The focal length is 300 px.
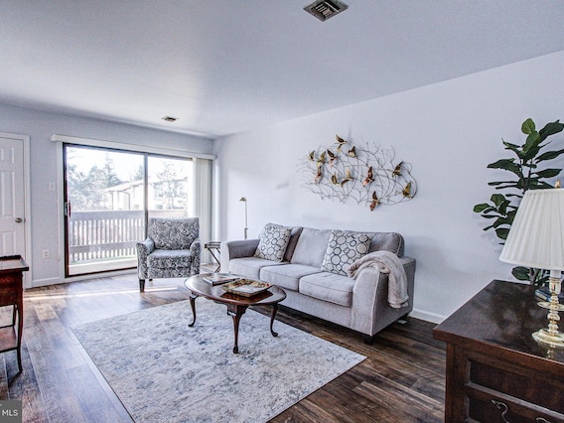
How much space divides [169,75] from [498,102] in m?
3.02

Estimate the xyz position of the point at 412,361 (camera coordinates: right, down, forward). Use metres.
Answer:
(1.00, 1.15, 2.37)

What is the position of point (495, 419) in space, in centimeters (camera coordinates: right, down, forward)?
(73, 71, 107)

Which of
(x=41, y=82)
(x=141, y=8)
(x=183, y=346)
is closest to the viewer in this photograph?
(x=141, y=8)

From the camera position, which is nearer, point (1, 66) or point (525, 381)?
point (525, 381)

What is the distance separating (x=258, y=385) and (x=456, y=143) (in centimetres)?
275

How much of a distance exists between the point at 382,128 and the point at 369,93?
41 cm

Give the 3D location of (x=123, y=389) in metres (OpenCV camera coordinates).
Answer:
(-1.01, 1.13, 1.90)

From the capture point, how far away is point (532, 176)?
2601mm

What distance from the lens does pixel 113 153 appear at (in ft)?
15.7

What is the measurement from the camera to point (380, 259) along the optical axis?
2.68m

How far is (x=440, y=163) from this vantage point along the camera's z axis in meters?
3.10

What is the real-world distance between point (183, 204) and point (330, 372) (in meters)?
4.37

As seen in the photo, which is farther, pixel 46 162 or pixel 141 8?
pixel 46 162

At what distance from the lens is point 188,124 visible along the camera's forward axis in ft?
15.8

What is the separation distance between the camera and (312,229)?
3945mm

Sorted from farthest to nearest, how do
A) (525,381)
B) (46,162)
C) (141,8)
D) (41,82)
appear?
(46,162) → (41,82) → (141,8) → (525,381)

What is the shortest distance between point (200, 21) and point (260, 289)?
2.03 m

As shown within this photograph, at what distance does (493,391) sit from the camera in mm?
1057

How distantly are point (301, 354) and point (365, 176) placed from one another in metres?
2.15

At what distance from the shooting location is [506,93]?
8.94 feet

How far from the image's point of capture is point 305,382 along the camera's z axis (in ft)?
6.73

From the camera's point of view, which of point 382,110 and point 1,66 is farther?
point 382,110
